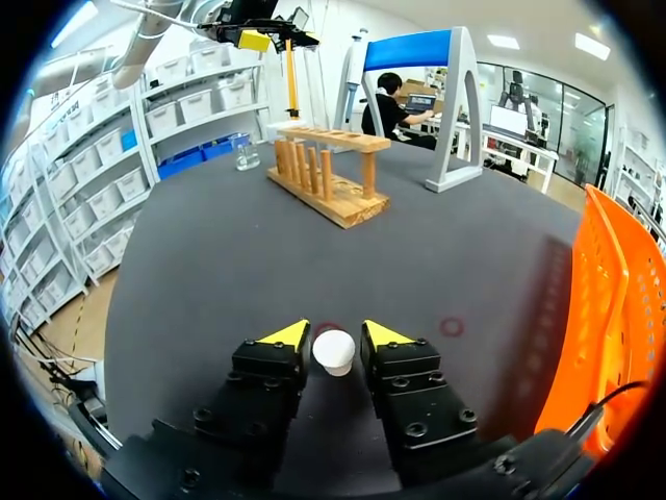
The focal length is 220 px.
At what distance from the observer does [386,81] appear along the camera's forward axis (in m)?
1.415

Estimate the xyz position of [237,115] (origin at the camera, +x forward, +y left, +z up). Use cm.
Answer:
(191.2, 108.0, 138.8)

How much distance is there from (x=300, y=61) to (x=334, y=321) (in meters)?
2.859

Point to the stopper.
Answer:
[334, 352]

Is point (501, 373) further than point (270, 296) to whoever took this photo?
No

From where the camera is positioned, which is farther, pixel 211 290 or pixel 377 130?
pixel 377 130

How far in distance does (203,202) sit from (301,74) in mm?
2571

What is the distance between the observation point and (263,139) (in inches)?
84.05

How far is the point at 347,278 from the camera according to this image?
0.573ft

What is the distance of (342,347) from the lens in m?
0.101

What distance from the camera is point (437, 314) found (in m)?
0.138

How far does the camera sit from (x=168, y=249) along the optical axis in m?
0.230

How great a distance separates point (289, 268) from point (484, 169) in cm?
44.6

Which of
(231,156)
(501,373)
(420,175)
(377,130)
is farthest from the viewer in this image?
(231,156)

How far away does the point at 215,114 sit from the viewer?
4.556ft

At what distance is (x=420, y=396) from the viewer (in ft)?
0.187

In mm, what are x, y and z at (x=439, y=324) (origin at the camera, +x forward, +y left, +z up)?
(131, -70, -55)

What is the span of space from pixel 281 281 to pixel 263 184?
0.798ft
